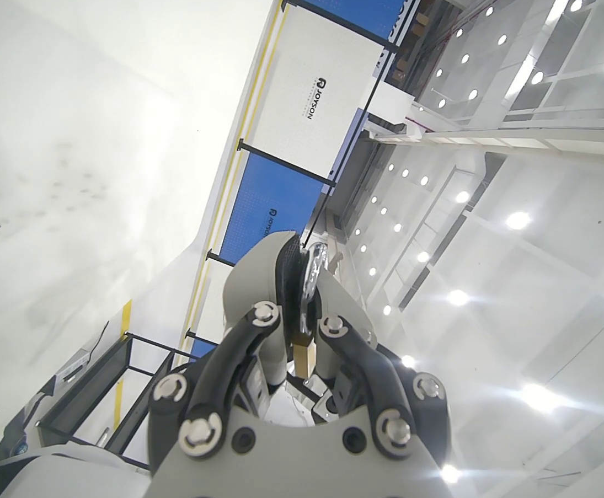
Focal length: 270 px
Work out how far the surface at x=129, y=272 is from the camera's viewpoint.
Options: 0.08 m | 0.38 m | 0.17 m | 0.83 m
0.38 m
Estimate the true distance between the surface at x=550, y=101 and the surface at x=74, y=405.
Options: 6.59 m | 3.65 m
6.59 m
How far away does the surface at x=74, y=405 sit from the point where this was shot?
Options: 1.47 m | 0.70 m
1.47 m
If I'm looking through this camera, how far away is the surface at x=550, y=101?
Options: 3.82 m | 2.45 m
3.82 m
